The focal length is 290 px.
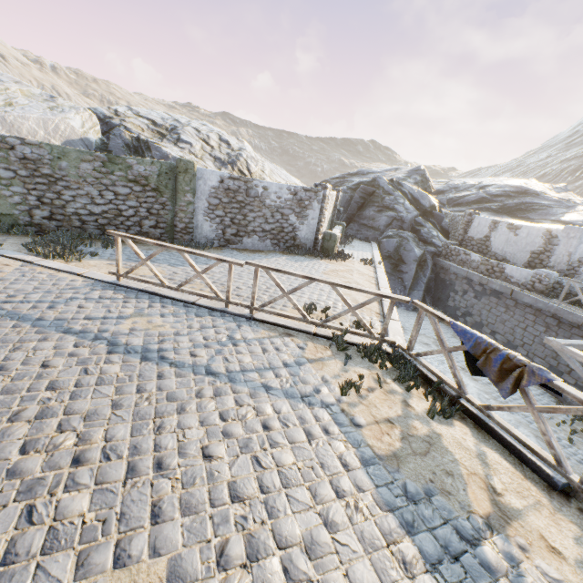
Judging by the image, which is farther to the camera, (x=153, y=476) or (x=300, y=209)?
(x=300, y=209)

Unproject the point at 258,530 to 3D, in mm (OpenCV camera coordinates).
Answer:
(-299, 2149, 2619)

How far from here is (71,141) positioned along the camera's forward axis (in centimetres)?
1202

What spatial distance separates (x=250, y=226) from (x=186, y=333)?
7985mm

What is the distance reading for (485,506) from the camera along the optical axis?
3.20 meters

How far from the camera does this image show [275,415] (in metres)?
3.94

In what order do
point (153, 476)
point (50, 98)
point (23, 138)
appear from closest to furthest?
point (153, 476)
point (23, 138)
point (50, 98)

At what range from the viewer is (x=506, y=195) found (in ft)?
86.3

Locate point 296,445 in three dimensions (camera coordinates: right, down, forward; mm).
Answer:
(61, 1876, 3541)

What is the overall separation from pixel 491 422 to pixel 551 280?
40.9ft

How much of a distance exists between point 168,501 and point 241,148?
2193 centimetres

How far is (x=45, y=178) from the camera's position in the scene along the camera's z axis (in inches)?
377

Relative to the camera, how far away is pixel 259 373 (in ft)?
15.6

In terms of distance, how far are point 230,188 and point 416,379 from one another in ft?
32.7

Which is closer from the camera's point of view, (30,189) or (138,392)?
(138,392)

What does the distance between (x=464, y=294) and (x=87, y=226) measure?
18641mm

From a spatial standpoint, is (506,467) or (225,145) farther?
(225,145)

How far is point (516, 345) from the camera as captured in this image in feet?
44.6

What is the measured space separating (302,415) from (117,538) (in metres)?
2.30

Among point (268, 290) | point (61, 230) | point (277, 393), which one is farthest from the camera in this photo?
point (61, 230)

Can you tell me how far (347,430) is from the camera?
390 centimetres

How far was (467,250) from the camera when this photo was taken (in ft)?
60.5

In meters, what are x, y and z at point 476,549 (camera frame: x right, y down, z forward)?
(1.76, 2.44, 2.76)
